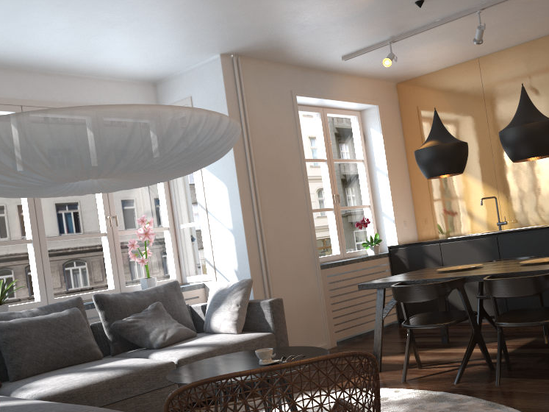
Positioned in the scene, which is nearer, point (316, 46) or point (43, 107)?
point (43, 107)

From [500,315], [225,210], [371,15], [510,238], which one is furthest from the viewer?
[510,238]

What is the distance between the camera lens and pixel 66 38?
490 cm

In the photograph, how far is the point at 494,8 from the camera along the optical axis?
18.2 feet

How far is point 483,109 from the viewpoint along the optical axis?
23.3ft

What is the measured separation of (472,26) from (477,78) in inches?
49.5

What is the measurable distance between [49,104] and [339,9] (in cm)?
252

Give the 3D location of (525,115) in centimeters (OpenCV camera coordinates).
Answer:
(174, -62, 450)

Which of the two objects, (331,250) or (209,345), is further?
(331,250)

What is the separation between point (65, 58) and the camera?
533 cm

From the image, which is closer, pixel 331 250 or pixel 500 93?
pixel 500 93

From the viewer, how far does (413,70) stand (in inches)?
289

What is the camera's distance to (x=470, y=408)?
140 inches

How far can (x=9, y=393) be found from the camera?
384 centimetres

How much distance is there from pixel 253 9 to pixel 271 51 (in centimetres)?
108

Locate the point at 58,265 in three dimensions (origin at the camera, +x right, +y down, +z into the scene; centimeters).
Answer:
(-1716, 472, 5178)

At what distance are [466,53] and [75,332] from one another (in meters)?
4.84

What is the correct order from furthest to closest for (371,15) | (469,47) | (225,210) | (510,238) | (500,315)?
(469,47) > (510,238) > (225,210) > (371,15) > (500,315)

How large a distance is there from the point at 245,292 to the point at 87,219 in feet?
164

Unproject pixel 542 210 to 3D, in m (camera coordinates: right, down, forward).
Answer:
(2.79, 0.04, 6.71)

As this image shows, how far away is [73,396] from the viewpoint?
12.1 feet

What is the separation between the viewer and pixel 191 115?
102 inches

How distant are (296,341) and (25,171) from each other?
12.5 ft
